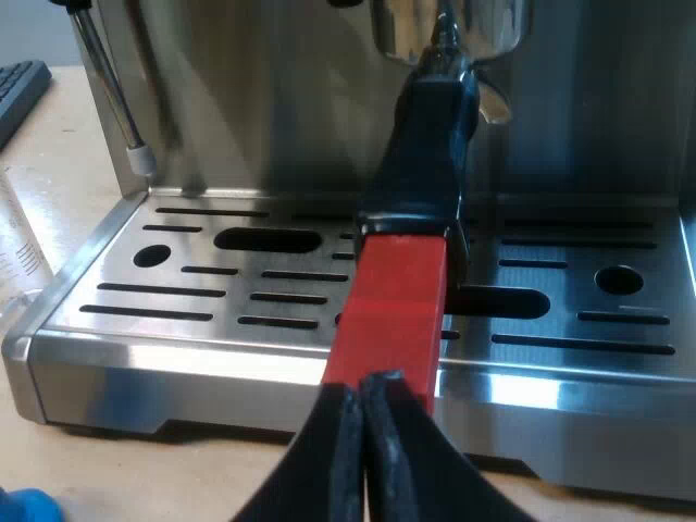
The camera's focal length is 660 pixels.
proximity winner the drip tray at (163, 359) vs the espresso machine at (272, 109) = the drip tray
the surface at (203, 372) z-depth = 276 mm
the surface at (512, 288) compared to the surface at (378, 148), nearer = the surface at (512, 288)
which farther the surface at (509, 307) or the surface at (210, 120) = the surface at (210, 120)
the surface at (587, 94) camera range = 300 mm
